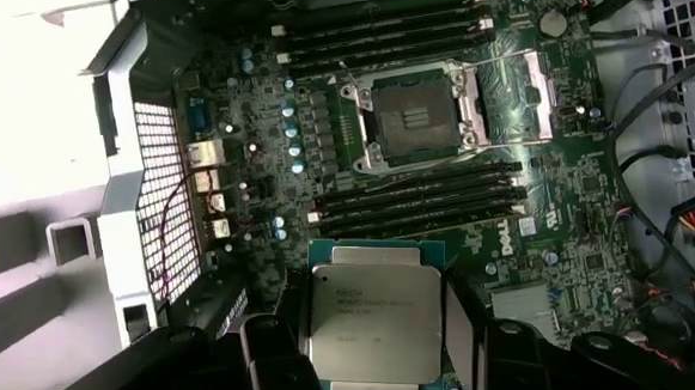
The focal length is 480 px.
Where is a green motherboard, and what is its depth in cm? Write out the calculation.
Pixel: (325, 133)
Endpoints: (226, 204), (605, 153)
Size in the image = √((605 − 226)² + (204 − 153)²) = 382 px
Actual size ≈ 28.3 cm
Depth = focal length × actual size / size in the image = 480 × 28.3 / 382 = 35.6 cm
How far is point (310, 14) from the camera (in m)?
0.349
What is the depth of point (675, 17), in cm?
35.2
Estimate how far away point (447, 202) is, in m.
0.346
